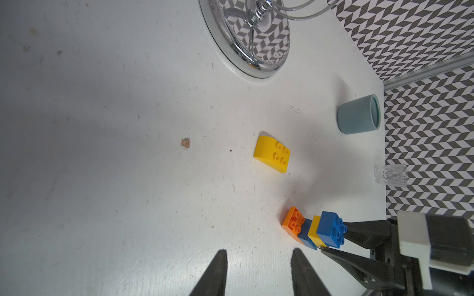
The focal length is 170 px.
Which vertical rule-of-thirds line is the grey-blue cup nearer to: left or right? Right
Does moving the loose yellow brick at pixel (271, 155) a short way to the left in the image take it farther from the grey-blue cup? Yes
